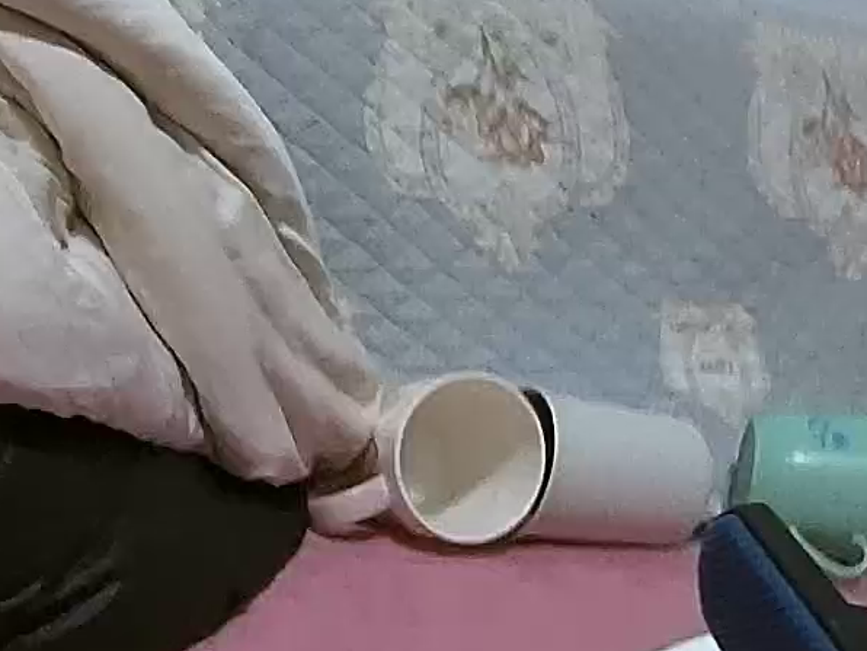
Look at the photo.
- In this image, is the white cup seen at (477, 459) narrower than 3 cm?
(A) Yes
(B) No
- (B)
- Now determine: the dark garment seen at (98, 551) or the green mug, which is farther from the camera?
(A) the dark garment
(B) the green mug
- (B)
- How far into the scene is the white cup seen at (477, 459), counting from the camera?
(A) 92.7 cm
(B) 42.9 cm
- (B)
